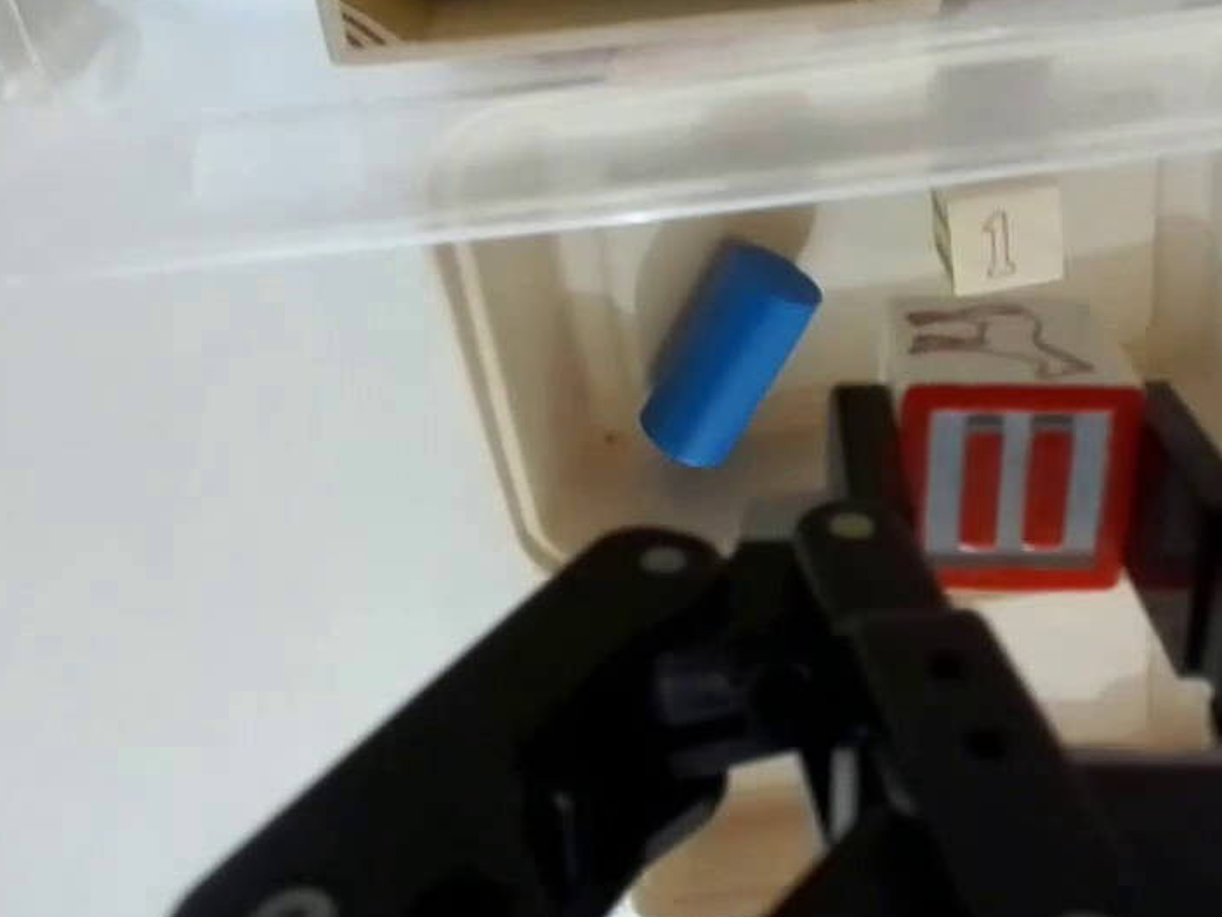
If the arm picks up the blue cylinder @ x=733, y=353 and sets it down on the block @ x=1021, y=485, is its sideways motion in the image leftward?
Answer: No
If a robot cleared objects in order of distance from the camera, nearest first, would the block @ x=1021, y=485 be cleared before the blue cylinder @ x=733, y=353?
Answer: Yes
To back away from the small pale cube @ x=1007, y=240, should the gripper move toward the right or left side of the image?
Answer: Left
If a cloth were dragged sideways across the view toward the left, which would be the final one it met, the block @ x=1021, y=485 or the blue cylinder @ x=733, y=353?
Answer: The blue cylinder
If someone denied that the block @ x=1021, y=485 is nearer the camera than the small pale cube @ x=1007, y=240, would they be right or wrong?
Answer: Wrong
